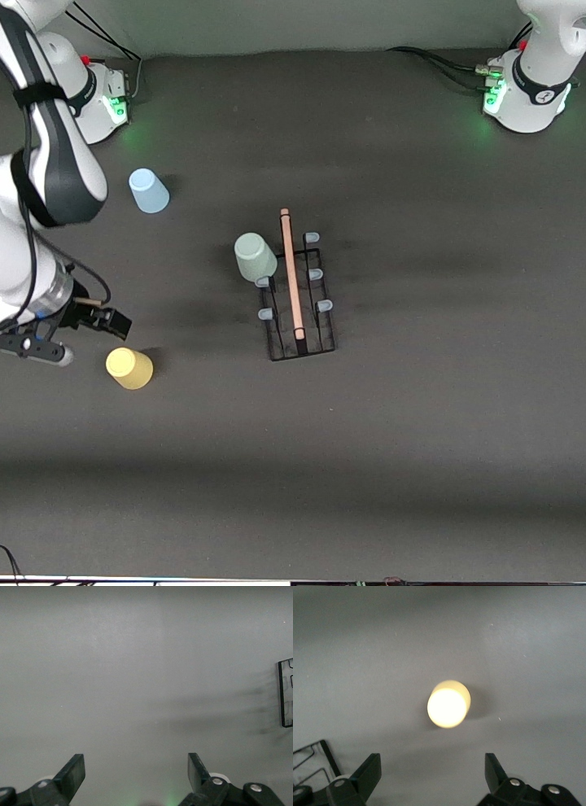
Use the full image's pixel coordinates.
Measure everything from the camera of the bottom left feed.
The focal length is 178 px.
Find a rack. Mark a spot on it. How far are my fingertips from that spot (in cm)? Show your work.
Where the fingertips would meet: at (136, 764), depth ≈ 16.4 cm
Rack: at (285, 693), depth ≈ 58.0 cm
Forward = object depth - fingertip depth = 58.0 - 16.4 = 41.6 cm
Right of the fingertips ≈ 46.6 cm
Down from the fingertips ≈ -7.7 cm
Straight-line distance = √(forward² + right² + down²) = √(41.6² + 46.6² + (-7.7)²) = 62.9 cm
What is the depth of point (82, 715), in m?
0.607
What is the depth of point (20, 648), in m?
0.561
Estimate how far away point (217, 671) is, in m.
0.569
